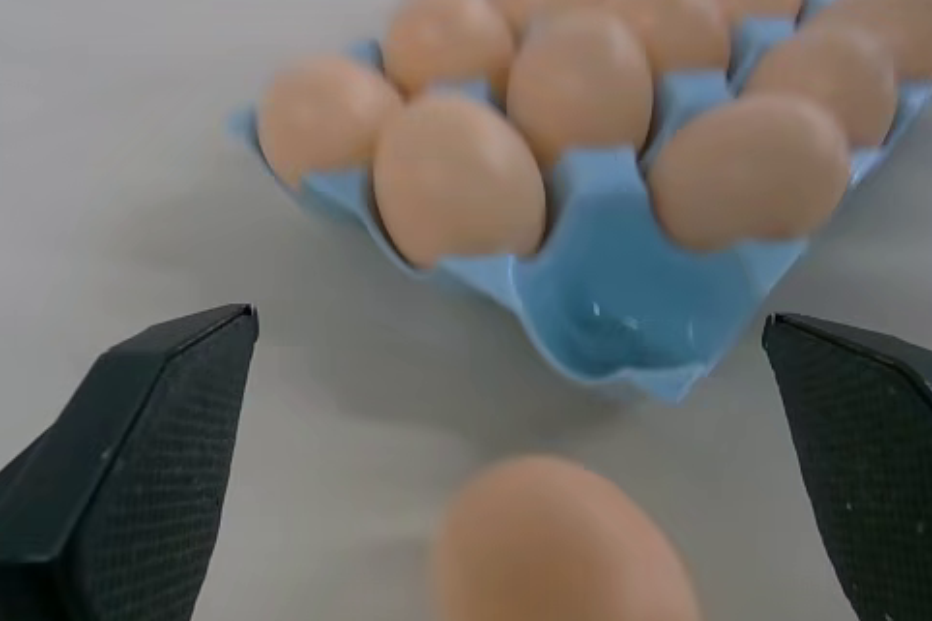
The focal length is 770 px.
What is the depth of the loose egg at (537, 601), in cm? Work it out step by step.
Physical size ≈ 3.9 cm
Edge pixels: (436, 601), (697, 601)
Size in pixels = 697 - 436 = 261 px
Distance from the camera = focal length · physical size / size in pixels = 770 · 3.9 / 261 = 11.5 cm
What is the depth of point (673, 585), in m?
0.107
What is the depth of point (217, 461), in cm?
8.7
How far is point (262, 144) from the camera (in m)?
0.209
